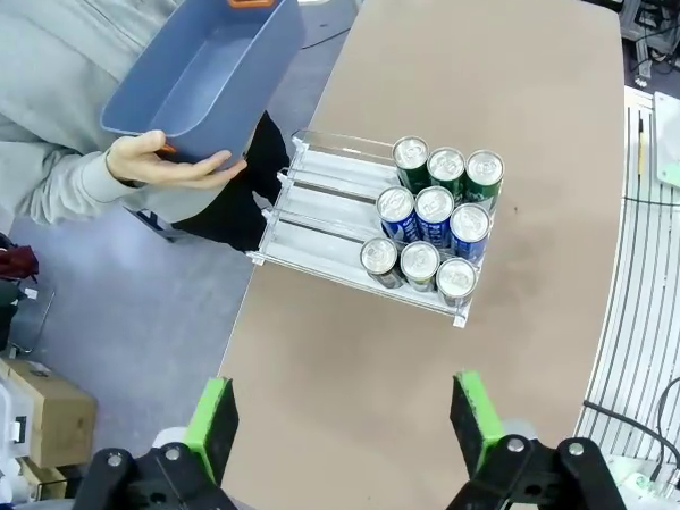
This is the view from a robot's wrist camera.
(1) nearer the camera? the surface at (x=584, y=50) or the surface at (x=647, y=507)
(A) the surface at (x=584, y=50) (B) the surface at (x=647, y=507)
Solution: B
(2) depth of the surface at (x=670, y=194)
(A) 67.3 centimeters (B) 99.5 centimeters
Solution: A
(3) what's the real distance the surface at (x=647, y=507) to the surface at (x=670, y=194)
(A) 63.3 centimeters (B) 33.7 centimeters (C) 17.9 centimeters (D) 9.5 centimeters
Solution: A
